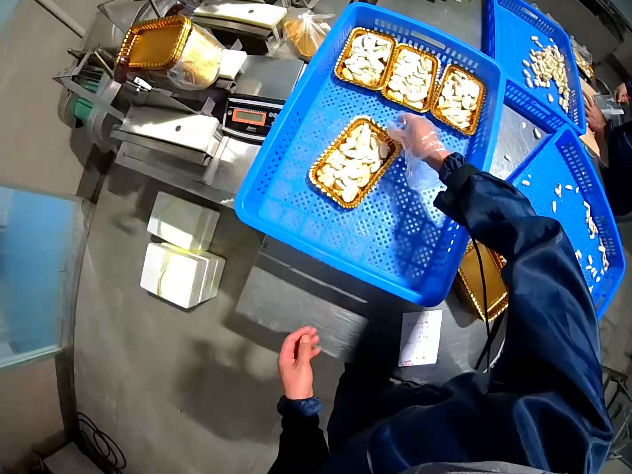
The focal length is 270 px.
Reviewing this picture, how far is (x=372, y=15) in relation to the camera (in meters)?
0.498

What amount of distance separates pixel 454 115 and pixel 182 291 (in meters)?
1.163

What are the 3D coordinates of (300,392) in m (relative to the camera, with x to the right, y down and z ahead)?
(-0.023, 0.248, 0.384)

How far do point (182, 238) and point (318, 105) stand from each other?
3.159 feet

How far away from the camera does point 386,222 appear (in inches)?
21.56

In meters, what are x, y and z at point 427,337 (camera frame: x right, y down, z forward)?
(0.286, 0.257, 0.625)

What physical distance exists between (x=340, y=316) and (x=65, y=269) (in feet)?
6.967

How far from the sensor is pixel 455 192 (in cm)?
37.2

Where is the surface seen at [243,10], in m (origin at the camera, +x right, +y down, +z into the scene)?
(-0.199, -0.643, 0.554)

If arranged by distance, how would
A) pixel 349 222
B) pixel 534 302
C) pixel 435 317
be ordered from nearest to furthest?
pixel 534 302, pixel 349 222, pixel 435 317

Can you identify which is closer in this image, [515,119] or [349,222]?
[349,222]

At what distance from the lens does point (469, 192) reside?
347 millimetres

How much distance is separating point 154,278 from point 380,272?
1012mm

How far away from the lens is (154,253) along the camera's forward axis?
110.6 centimetres

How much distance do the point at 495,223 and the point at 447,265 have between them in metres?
0.168

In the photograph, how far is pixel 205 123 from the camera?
534 mm

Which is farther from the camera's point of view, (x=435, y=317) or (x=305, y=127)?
(x=435, y=317)

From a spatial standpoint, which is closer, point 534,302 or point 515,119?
point 534,302

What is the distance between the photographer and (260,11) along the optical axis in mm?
552

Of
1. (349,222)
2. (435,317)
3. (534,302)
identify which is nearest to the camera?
(534,302)

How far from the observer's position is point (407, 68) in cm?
54.6

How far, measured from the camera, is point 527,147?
625 mm

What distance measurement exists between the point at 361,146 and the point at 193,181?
1.614 feet
